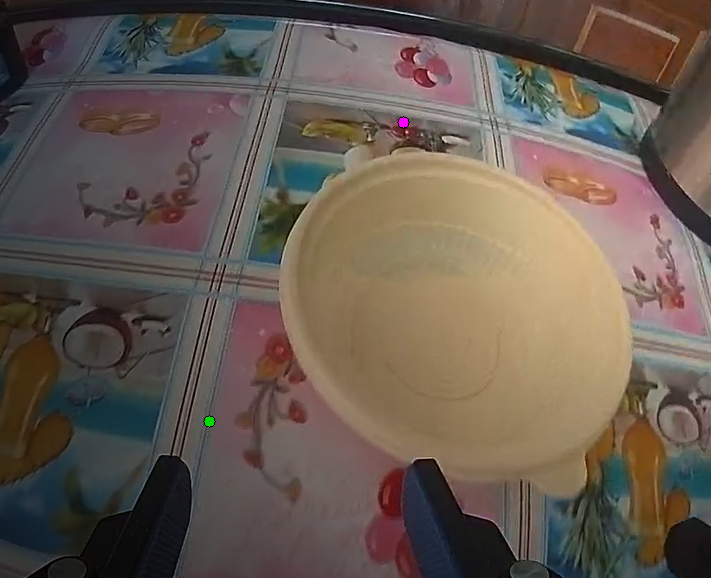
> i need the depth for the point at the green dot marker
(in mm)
203 mm
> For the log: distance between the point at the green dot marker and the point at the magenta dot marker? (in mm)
212 mm
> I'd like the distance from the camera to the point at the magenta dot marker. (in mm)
318 mm
